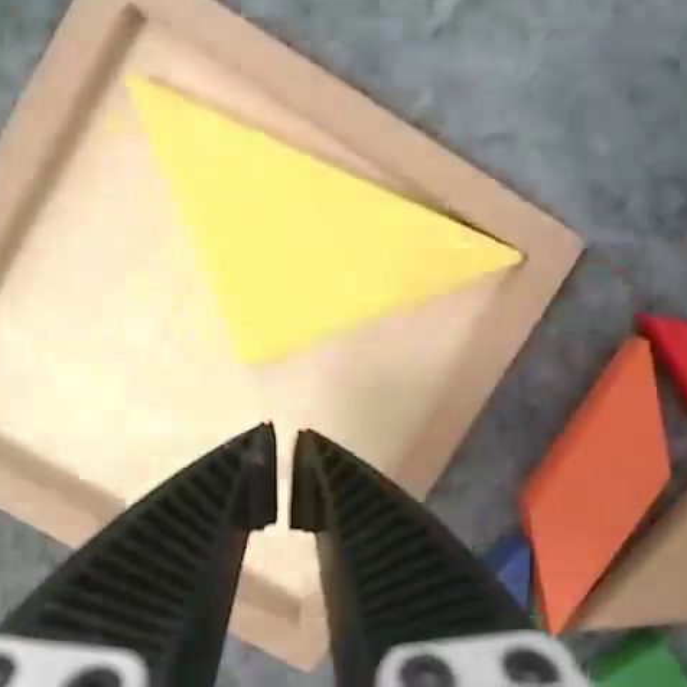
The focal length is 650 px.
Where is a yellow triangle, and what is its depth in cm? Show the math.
Pixel: (299, 233)
Edge pixels: (239, 354), (326, 164)
Size in the image = sqrt((326 - 239)^2 + (354 - 164)^2) = 209 px
Actual size ≈ 4.9 cm
Depth = focal length * actual size / size in the image = 650 * 4.9 / 209 = 15.2 cm
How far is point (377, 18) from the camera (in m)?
0.152
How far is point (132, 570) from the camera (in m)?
0.089
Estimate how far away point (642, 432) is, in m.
0.158
